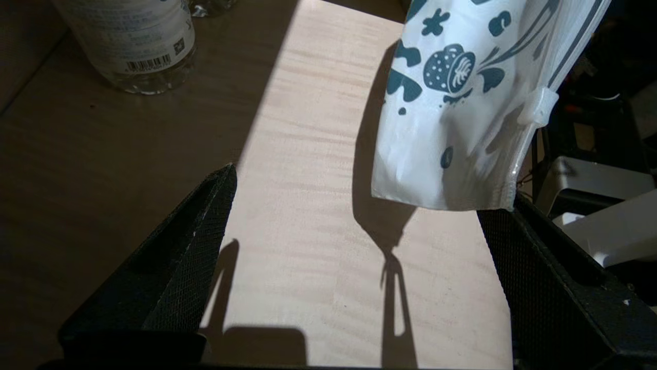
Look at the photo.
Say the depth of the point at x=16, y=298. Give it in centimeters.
17.1 cm

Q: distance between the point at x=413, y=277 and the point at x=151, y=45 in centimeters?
21.4 cm

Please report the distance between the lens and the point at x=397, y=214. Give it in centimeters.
22.9 cm

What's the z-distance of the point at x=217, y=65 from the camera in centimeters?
25.6 cm

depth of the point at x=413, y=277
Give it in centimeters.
21.3 cm

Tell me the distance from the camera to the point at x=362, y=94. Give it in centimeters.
26.9 cm

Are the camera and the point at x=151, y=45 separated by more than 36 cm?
No

